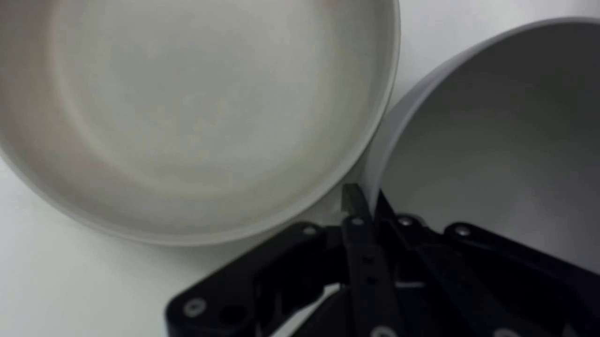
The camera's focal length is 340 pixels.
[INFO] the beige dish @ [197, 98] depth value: 218mm.
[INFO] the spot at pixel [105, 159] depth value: 210mm.
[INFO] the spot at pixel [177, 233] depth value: 191mm.
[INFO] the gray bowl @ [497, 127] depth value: 203mm.
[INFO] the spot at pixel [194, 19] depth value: 216mm.
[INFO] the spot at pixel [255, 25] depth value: 216mm.
